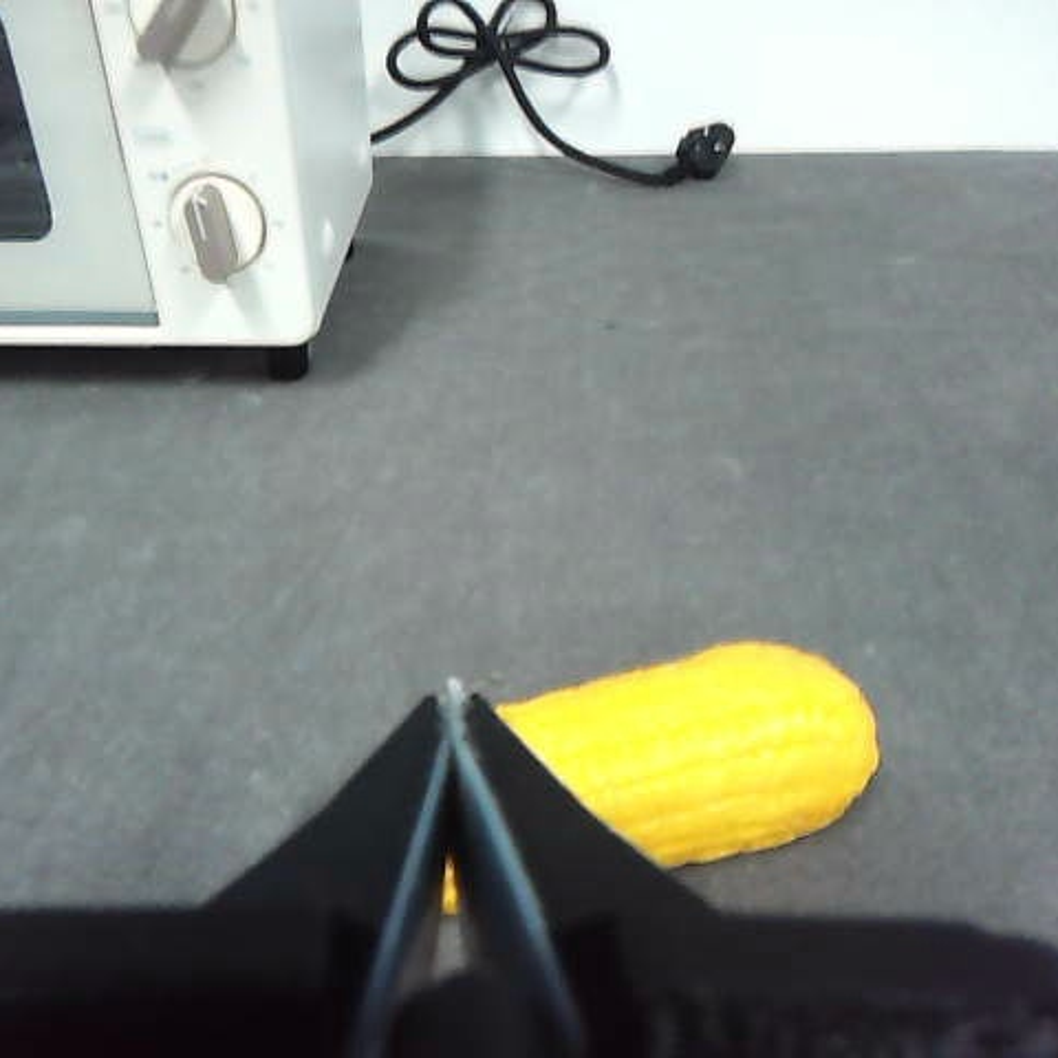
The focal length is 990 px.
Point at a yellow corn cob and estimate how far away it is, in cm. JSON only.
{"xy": [726, 750], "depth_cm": 22.4}
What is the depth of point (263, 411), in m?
0.424
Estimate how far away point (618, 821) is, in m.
0.220
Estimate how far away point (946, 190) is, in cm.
64.1
